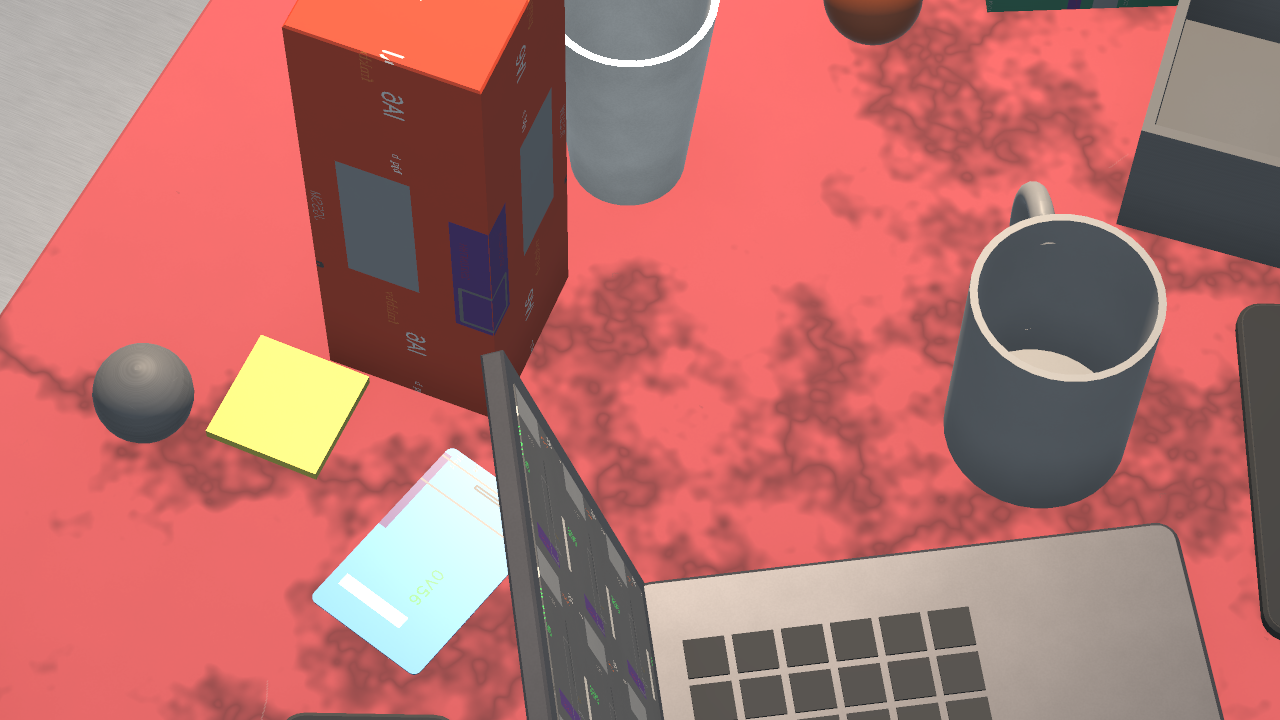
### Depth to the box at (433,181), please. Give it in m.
approximately 1.11 m

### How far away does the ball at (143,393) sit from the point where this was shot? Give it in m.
approximately 1.21 m

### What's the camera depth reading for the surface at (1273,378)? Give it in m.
approximately 1.25 m

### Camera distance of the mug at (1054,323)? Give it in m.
approximately 1.24 m

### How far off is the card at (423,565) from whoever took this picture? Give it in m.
approximately 1.21 m

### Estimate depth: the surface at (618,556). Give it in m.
approximately 1.15 m

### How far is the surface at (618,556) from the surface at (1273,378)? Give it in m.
approximately 0.29 m

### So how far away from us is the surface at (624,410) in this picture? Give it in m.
approximately 1.25 m

